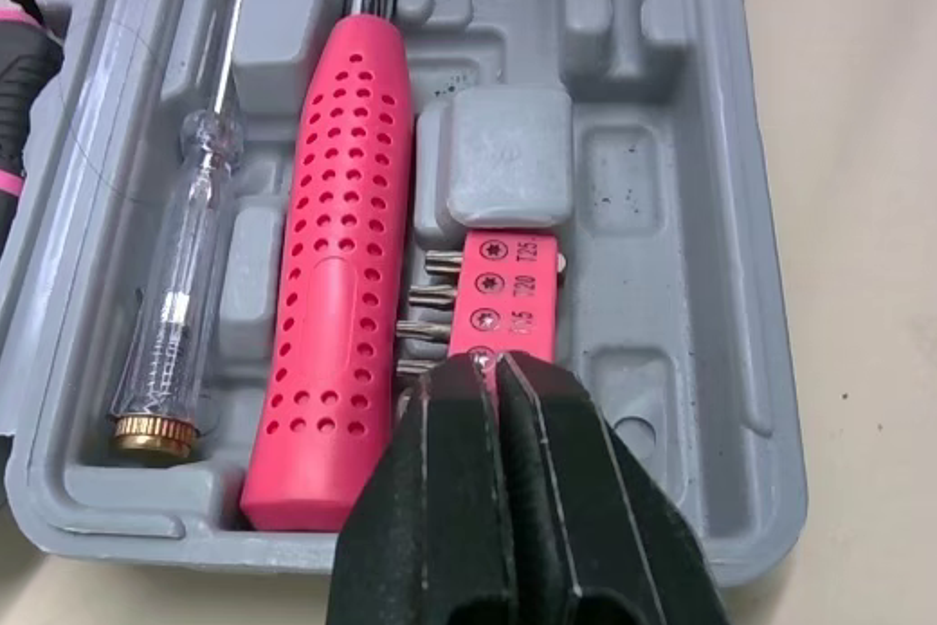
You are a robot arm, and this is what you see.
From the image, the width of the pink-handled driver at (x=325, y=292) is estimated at 2 centimetres.
